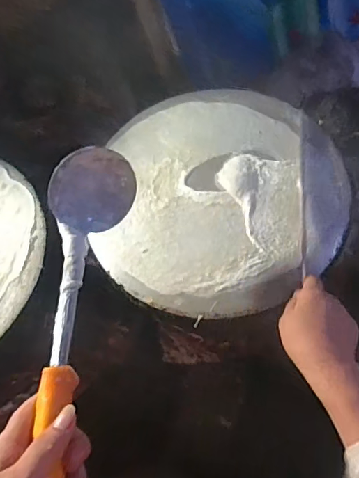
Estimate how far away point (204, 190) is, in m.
0.625
